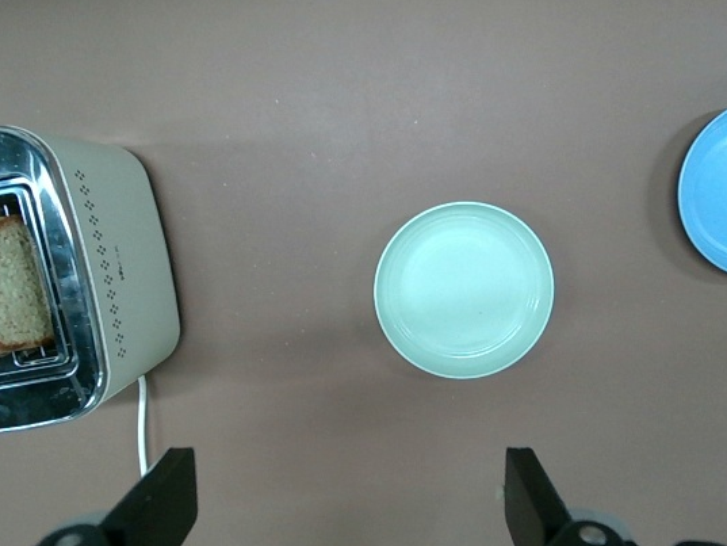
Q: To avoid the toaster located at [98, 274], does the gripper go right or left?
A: right
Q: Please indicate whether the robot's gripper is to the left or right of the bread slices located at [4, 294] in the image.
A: right
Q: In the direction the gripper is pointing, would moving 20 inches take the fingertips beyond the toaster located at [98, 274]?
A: yes
